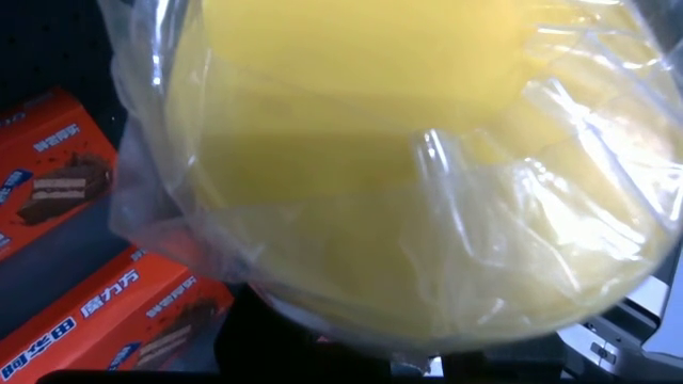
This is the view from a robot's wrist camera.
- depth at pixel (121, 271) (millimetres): 209
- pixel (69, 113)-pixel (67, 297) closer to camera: pixel (67, 297)
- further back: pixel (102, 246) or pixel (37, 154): pixel (102, 246)
